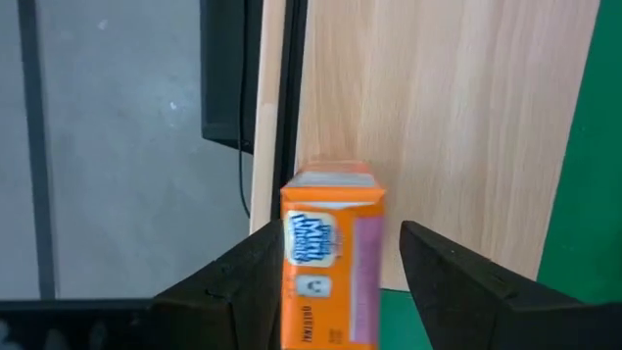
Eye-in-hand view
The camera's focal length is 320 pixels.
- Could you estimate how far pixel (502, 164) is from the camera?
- Somewhere near 23.0 centimeters.
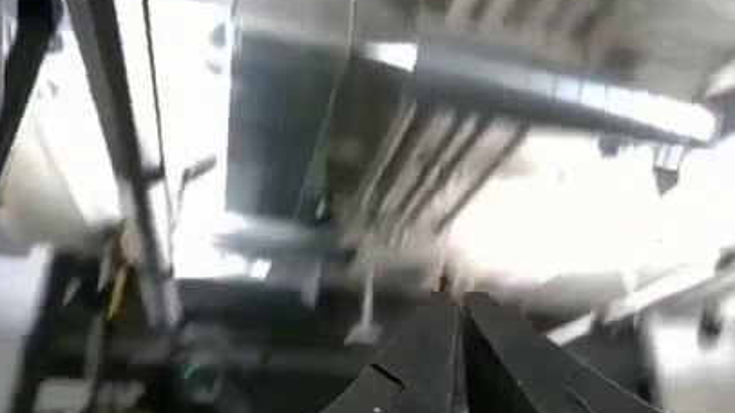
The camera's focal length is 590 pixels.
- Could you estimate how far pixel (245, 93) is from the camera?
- Somewhere near 272.9 centimeters.
